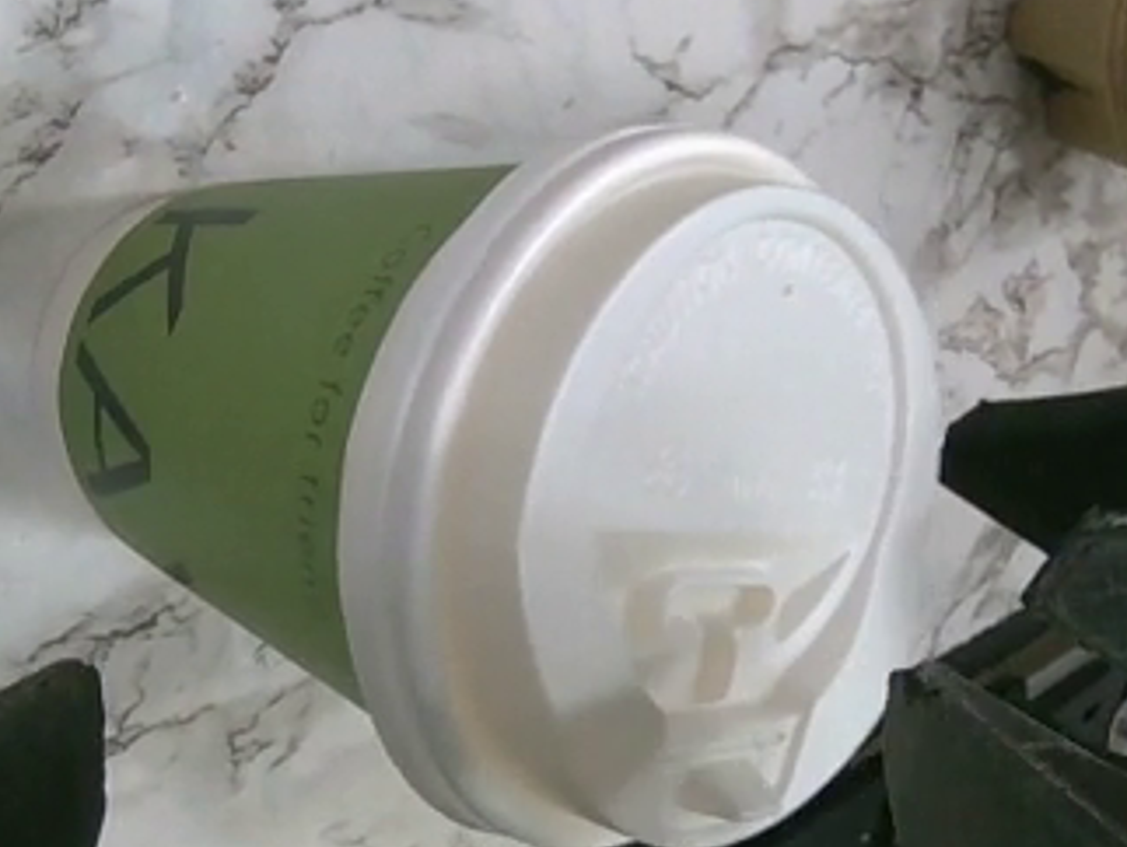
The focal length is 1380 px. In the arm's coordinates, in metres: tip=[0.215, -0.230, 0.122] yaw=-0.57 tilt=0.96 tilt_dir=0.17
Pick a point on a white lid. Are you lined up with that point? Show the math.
White lid: at (638, 484)
Going straight down, the gripper lands at: (493, 693)
Offset right in the picture ≈ 0.010 m
Offset up in the picture ≈ 0.023 m
Picture right, in the arm's axes = (cos(yaw), sin(yaw)) = (cos(-0.57), sin(-0.57)) = (0.842, -0.540)
Picture up, in the arm's axes = (-sin(yaw), cos(yaw)) = (0.540, 0.842)
Move = offset right × picture right + offset up × picture up = 0.010 × (0.842, -0.540) + 0.023 × (0.540, 0.842) = (0.021, 0.014) m
Goal = tip + move = (0.215, -0.230) + (0.021, 0.014) = (0.236, -0.216) m
Length of the move = √(0.021² + 0.014²) = 0.025 m
Lined up (within 0.02 m)? 0.025 ≥ 0.02, so no
